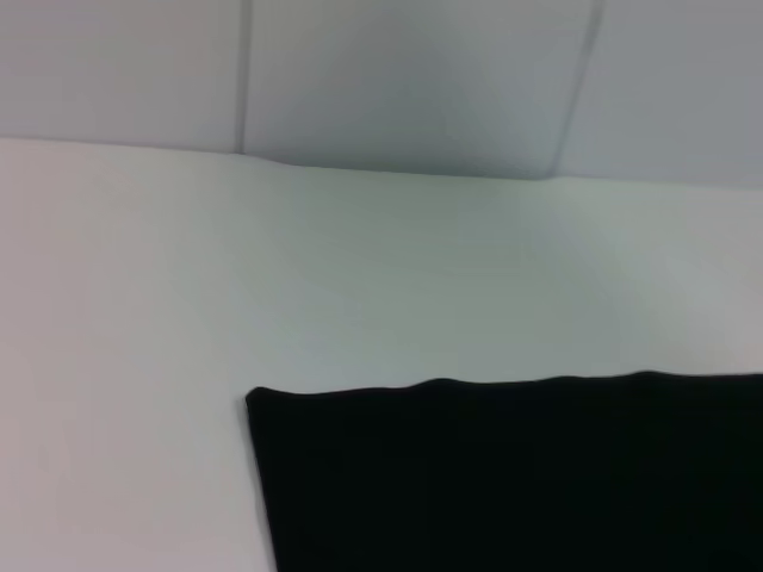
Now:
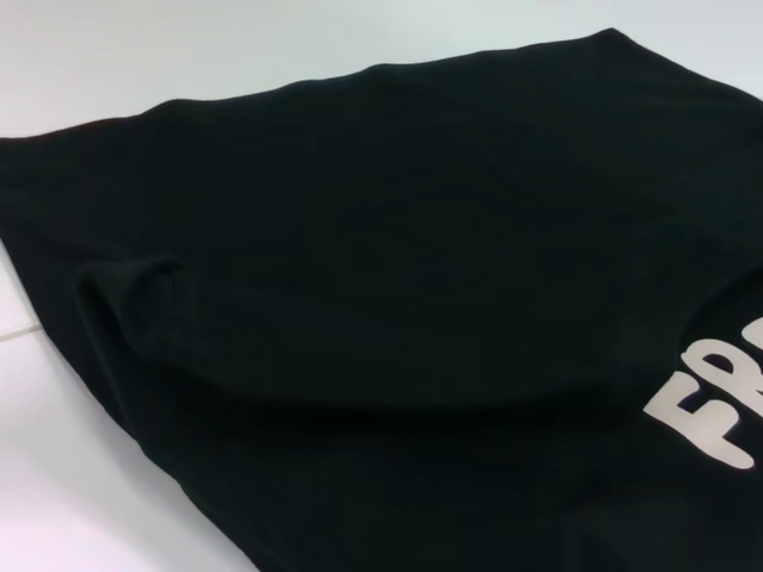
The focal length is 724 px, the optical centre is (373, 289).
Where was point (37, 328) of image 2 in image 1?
out of view
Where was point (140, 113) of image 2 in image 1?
[407, 386]
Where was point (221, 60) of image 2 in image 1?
[485, 332]
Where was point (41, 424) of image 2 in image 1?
out of view
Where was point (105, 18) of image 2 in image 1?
[386, 265]
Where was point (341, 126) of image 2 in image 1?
[603, 444]
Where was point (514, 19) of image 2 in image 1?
out of view
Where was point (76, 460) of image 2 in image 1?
out of view
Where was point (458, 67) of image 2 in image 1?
[734, 390]
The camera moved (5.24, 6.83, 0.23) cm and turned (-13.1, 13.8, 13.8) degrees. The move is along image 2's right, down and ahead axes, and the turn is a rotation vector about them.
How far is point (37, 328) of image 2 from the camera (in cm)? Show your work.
Match in image 1: out of view, so can't triangulate
Depth by eye ≈ 28.9 cm
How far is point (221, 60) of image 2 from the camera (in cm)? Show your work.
Match in image 1: (485, 332)
Lens distortion: small
Corrected for the turn = (485, 332) rotated by (13.1, -13.8, -13.8) degrees = (298, 159)
Parallax in y = 159 - 60 = 99 px
Pixels from centre = 159 - 289 = -130 px
Depth = (focal length * move down - pixels from centre * move ahead) / parallax = (724 * 6.83 - (-130) * 0.23) / 99 = (4944.92 - (-29.9)) / 99 = 4974.82 / 99 = 50.3 cm
